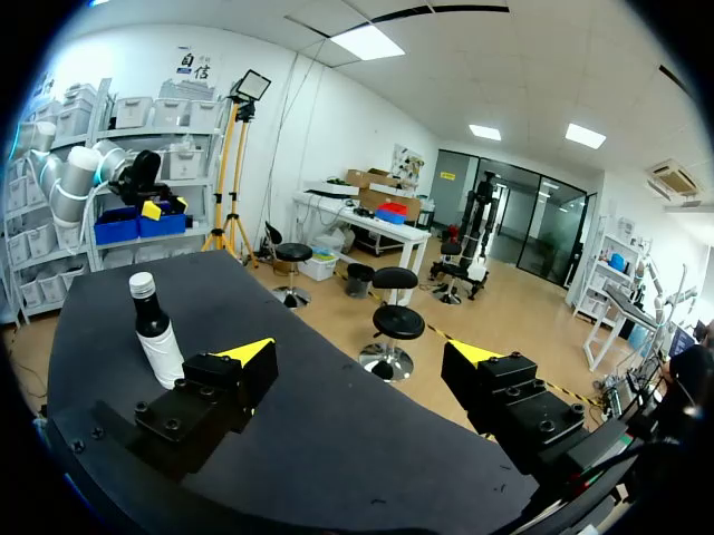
Please identify which of the spot at (x=472, y=116) and the spot at (x=370, y=357) is nearest the camera.

spot at (x=370, y=357)

Is the distance from the camera to the spot at (x=526, y=227) greater than the distance to the spot at (x=237, y=176)? Reply YES or NO.

YES.

What distance is the spot at (x=297, y=329) from the camera at (feet)? Just the number.

1.7

